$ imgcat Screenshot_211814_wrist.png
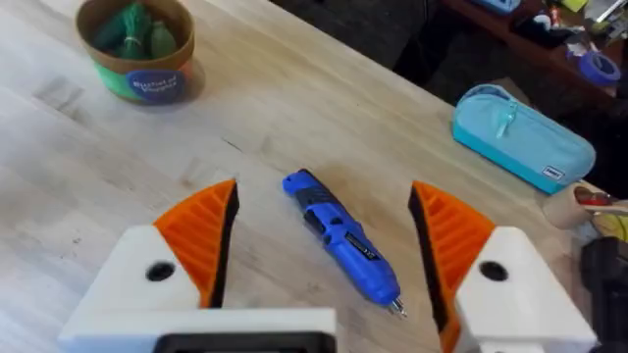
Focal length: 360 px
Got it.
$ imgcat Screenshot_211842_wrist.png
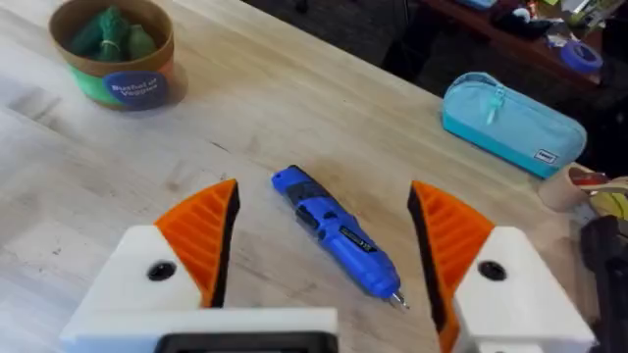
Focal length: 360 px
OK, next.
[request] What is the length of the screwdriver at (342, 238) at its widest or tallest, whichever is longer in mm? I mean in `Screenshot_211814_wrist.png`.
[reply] Looks like 225 mm.
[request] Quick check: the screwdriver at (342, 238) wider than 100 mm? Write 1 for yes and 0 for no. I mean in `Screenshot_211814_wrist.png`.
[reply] 0
